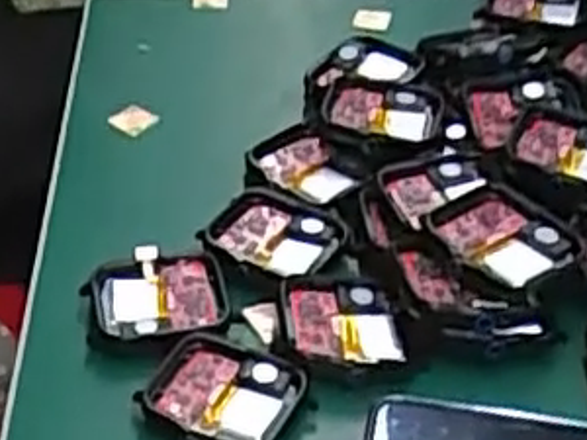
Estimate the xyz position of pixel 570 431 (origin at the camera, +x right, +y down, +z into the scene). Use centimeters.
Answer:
(7.6, 5.9, 34.4)

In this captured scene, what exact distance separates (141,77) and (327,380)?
18.5 centimetres

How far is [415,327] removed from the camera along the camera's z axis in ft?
1.223

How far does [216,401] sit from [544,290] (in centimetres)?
10.6

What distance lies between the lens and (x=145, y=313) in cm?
38.6

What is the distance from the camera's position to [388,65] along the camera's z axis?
493 mm

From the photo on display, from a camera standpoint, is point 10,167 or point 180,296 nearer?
point 180,296

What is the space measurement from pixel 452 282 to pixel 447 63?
0.138 metres

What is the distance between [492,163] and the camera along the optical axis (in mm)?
422

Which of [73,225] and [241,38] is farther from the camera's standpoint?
[241,38]

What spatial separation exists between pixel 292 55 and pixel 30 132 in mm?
229

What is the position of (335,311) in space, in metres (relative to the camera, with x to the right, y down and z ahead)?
(0.013, 0.029, 0.384)

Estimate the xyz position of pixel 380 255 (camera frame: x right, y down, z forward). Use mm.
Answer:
(28, 12, 404)

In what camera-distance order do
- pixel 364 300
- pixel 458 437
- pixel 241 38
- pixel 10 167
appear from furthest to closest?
pixel 10 167 → pixel 241 38 → pixel 364 300 → pixel 458 437

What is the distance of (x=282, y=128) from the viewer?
46.0cm

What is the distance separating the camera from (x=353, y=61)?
494 millimetres

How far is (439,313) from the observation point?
0.371m

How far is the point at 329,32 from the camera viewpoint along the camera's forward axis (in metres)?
0.515

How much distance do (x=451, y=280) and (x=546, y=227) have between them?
37mm

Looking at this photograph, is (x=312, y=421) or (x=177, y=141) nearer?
(x=312, y=421)

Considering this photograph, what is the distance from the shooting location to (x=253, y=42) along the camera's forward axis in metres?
0.517

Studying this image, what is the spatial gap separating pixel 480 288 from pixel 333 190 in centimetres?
7.9

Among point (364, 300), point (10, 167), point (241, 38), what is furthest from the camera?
point (10, 167)
